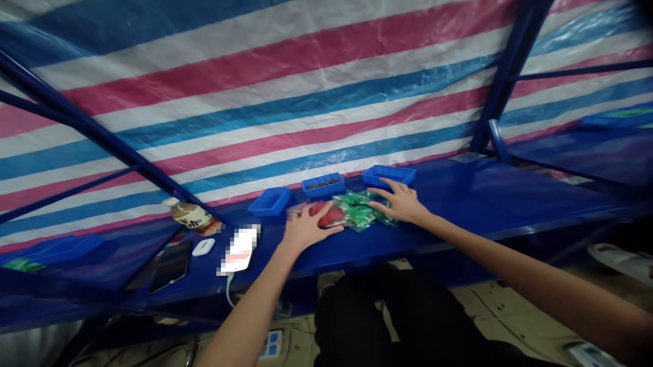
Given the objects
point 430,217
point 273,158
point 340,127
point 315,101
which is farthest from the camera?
point 273,158

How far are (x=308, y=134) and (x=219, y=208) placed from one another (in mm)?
569

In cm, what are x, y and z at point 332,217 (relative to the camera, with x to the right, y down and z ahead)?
(1.8, 11.9, 44.2)

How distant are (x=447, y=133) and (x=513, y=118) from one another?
0.820 feet

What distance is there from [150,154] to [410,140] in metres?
0.889

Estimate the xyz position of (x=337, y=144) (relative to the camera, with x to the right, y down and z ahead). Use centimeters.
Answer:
(4.5, -20.5, 62.1)

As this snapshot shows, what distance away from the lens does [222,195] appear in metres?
0.691

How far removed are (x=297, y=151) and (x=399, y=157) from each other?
0.400m

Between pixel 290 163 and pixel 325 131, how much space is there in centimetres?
22.5

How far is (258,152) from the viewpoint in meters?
0.596

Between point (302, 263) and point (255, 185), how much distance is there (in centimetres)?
46.7

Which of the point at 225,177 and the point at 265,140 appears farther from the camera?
the point at 225,177

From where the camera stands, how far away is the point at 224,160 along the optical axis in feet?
1.917

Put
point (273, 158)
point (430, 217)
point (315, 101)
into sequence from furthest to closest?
1. point (273, 158)
2. point (315, 101)
3. point (430, 217)

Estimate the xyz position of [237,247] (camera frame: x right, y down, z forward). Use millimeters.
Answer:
(-239, 224, 435)

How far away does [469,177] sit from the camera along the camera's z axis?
69.4 centimetres

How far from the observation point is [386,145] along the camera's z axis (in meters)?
0.602

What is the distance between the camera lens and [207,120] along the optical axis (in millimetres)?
496

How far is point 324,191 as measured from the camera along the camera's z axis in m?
0.551

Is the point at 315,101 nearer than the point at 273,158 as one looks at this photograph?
Yes

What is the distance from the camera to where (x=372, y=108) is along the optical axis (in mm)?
489

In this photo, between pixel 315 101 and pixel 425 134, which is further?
pixel 425 134

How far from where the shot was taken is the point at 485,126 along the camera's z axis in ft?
1.809
